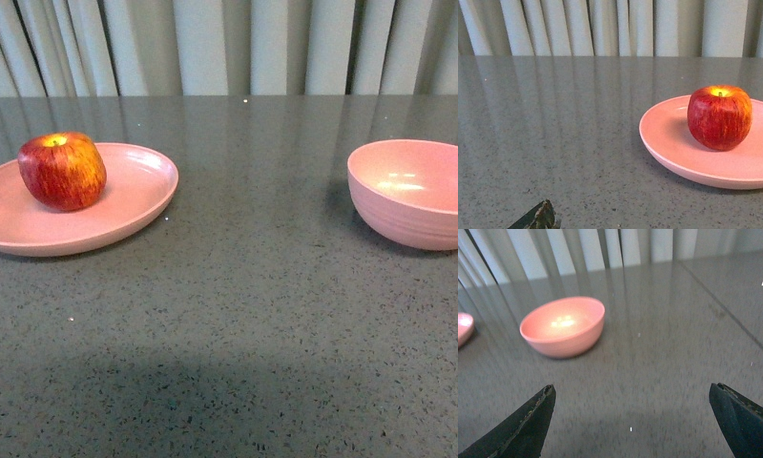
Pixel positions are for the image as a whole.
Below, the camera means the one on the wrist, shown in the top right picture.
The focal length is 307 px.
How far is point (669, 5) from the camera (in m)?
0.652
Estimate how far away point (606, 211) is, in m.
0.267
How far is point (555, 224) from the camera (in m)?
0.097
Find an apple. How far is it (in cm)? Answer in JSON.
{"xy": [719, 118], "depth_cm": 31.0}
